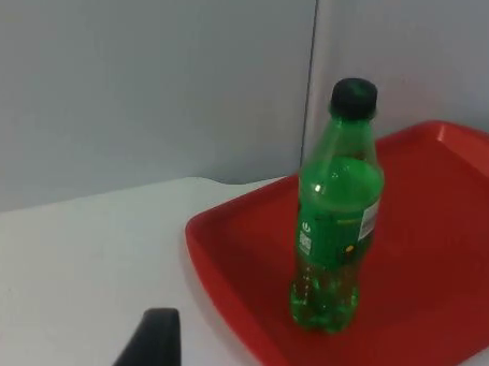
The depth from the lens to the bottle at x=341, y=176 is 46 cm.
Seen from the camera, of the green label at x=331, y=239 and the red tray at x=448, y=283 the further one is the red tray.
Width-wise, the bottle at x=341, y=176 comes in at 6 cm.
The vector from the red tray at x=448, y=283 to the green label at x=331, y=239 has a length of 19 cm.
